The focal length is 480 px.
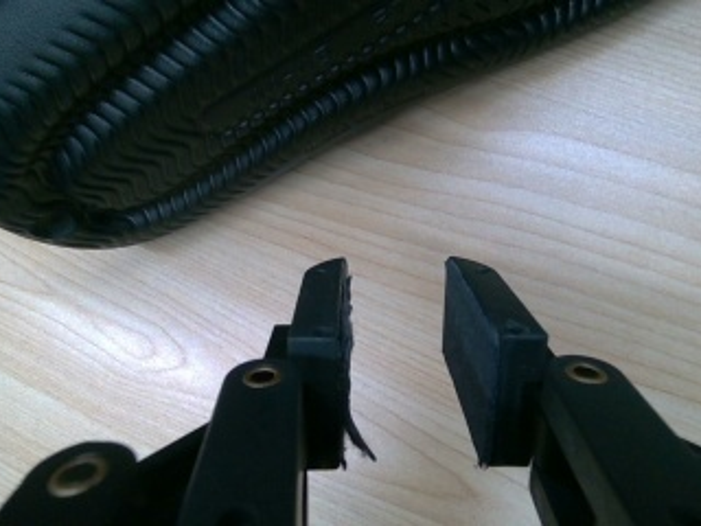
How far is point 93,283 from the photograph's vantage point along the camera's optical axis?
19.7 cm

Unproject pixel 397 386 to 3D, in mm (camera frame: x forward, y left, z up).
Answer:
(170, -17, -44)

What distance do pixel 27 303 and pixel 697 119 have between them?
26.9cm

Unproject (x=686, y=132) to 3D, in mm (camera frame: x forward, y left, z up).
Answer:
(162, -117, 45)

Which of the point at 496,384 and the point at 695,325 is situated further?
the point at 695,325

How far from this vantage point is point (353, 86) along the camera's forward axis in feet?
0.490

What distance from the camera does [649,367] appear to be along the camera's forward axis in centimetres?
15.6

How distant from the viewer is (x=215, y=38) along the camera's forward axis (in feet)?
0.385

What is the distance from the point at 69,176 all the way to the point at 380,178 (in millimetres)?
102

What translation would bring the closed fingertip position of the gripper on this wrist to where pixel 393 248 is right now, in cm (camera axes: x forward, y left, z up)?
(6.4, -0.5, 1.2)

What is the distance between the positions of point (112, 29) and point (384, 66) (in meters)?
0.076

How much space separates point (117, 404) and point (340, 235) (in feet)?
0.364

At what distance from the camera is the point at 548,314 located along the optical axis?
6.44 inches

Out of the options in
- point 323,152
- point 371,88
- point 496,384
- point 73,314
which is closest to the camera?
point 496,384

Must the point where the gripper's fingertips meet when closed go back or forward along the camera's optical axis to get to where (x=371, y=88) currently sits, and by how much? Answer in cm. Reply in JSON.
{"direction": "forward", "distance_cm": 3.9}

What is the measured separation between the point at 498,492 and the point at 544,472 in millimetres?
101

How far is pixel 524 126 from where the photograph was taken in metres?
0.173

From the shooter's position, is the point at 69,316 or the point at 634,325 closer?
the point at 634,325

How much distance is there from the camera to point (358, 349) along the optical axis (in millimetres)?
174

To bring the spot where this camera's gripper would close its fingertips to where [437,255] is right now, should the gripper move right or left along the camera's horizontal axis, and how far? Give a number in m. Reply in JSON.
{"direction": "right", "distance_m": 0.021}

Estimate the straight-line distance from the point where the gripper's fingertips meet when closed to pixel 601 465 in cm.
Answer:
6.4

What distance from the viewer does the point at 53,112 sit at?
0.120 m

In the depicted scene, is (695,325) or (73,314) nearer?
(695,325)

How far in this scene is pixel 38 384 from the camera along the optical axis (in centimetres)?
19.6

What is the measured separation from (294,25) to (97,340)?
0.147 m

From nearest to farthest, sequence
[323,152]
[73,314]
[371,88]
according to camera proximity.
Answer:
1. [371,88]
2. [323,152]
3. [73,314]

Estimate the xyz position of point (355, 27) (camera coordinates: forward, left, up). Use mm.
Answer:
(128, -1, 64)
